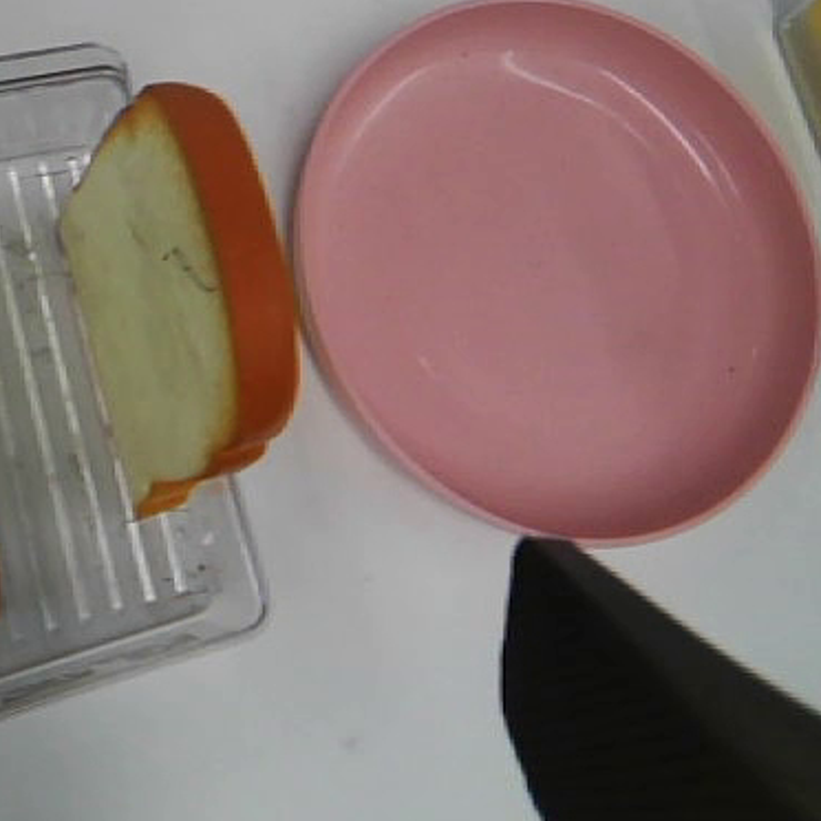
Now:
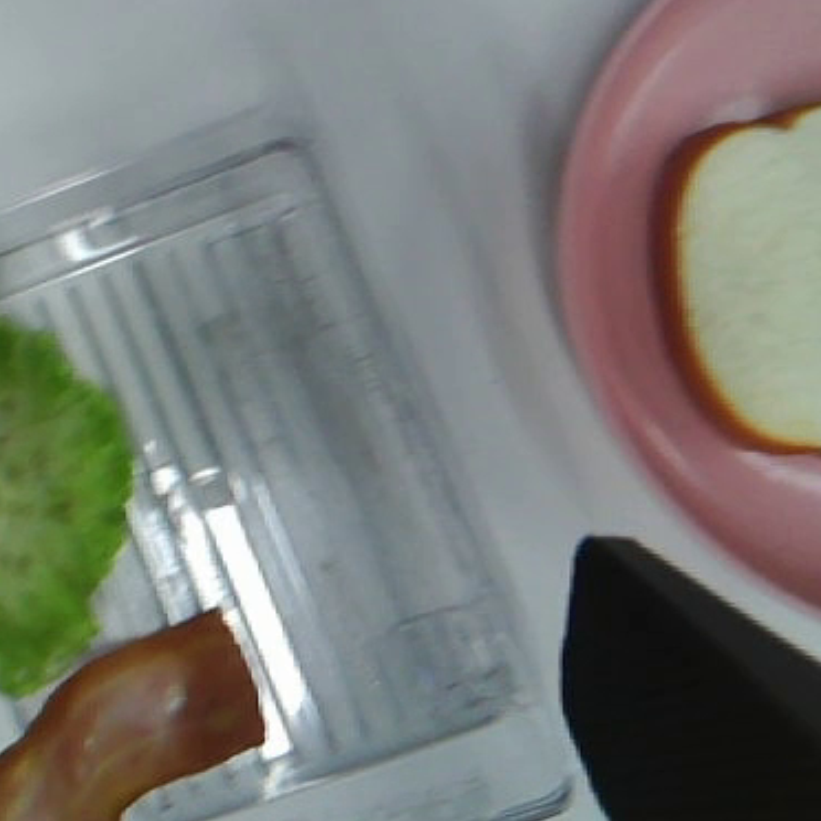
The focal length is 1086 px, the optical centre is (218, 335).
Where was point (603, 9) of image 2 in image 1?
[343, 66]
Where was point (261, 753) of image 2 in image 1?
out of view
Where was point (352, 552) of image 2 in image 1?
[100, 457]
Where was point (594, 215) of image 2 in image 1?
[325, 205]
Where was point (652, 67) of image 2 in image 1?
[375, 105]
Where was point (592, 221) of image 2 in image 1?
[323, 209]
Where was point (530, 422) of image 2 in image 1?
hidden
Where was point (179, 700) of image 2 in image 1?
out of view
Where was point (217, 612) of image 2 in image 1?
out of view
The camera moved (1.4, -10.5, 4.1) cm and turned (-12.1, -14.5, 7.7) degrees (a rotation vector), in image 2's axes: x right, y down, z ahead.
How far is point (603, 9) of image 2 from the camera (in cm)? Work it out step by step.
Same point in image 1: (343, 66)
Lens distortion: small
With the camera's turn undone = (343, 66) rotated by (12.1, 14.5, -7.7) degrees = (599, -259)
Parallax in y = -259 - 9 = -268 px
Pixels from centre = -259 - 335 = -594 px
Depth = (focal length * move down - pixels from centre * move ahead) / parallax = (1086 * (-10.5) - (-594) * 4.1) / (-268) = (-11403 - (-2435.4)) / (-268) = -8967.6 / (-268) = 33.5 cm
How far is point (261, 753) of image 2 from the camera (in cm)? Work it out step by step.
Same point in image 1: out of view, so can't triangulate
Estimated depth: about 33.3 cm
